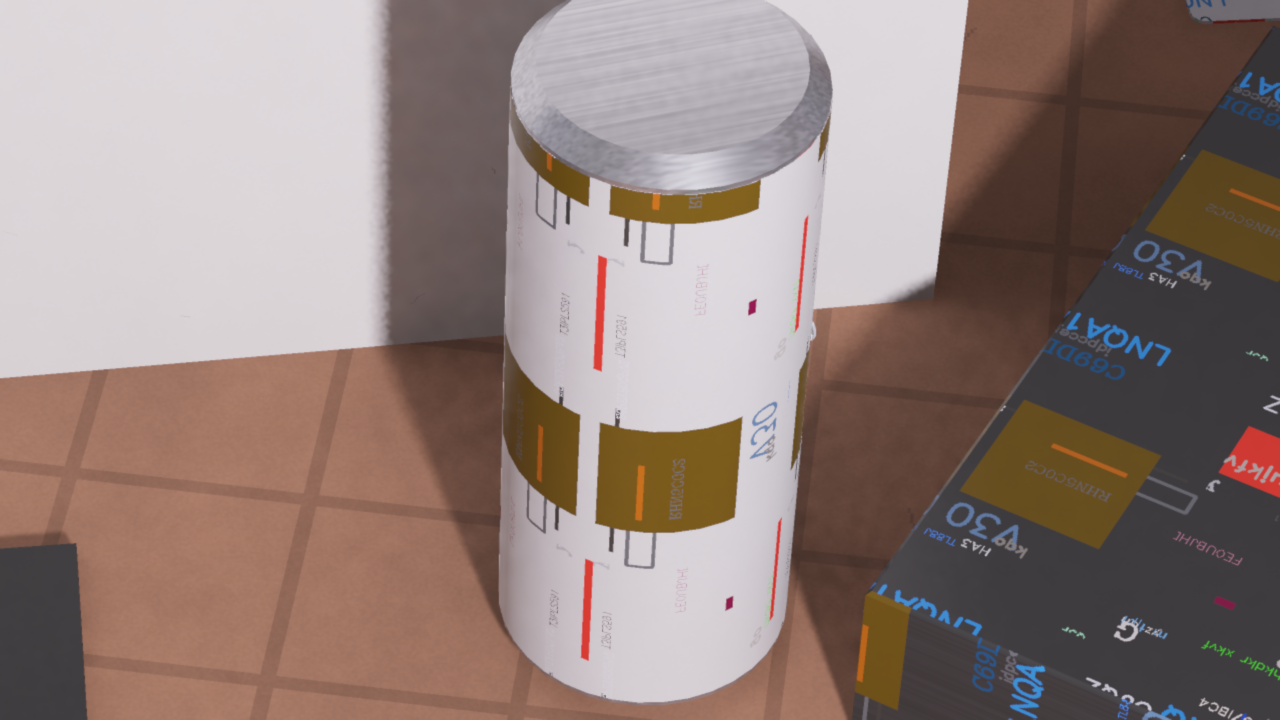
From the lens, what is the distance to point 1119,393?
0.816 metres

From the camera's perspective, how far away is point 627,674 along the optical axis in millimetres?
796

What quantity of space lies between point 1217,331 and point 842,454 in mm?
77

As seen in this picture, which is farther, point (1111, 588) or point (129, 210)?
point (129, 210)

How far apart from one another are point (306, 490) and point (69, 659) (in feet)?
0.204

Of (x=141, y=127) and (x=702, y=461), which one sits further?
(x=141, y=127)

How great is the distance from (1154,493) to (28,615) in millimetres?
206

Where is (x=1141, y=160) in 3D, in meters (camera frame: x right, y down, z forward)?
(0.103, -0.041, 0.918)

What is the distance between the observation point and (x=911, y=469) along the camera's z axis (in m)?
0.852

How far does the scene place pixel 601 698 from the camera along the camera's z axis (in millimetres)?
802

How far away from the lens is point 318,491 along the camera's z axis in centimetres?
84.2

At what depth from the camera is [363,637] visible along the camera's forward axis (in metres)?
0.816

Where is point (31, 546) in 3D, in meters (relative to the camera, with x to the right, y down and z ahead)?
(-0.113, 0.035, 0.824)

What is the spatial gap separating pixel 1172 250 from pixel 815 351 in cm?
7.5

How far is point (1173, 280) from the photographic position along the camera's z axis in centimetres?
83.8

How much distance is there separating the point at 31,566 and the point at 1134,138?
9.92 inches

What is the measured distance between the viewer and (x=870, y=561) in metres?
0.835

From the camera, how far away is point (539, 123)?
721 mm

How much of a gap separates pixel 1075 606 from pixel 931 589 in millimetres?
25

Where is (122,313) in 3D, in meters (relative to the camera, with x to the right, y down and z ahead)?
(-0.099, -0.009, 0.853)
